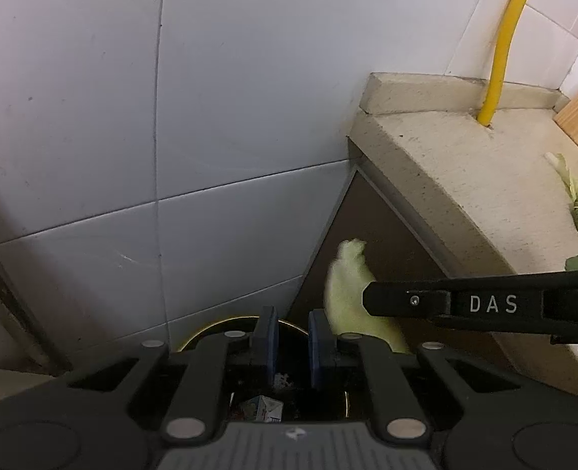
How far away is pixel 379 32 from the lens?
0.997 feet

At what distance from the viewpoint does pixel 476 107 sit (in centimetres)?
43.9

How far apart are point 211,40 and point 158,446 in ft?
0.86

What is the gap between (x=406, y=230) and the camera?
0.39 metres

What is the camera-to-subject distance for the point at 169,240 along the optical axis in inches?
15.15

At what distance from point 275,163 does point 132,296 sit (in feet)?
0.76

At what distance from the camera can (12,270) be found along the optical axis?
0.973ft

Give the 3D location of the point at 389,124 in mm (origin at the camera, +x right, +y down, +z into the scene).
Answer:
(101, -110, 357)

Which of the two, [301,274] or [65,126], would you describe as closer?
[65,126]

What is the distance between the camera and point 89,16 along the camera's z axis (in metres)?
0.19

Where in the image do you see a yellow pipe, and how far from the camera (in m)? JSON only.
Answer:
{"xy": [507, 31], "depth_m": 0.356}

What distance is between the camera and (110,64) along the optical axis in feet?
0.72

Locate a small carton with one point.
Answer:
(265,409)

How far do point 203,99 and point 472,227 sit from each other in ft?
0.80

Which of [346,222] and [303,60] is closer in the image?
[303,60]

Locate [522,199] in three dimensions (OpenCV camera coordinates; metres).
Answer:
(0.237, -0.035, 0.327)

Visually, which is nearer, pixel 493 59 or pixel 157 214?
pixel 157 214

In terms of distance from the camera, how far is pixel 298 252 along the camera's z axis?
1.752ft

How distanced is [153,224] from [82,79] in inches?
6.76
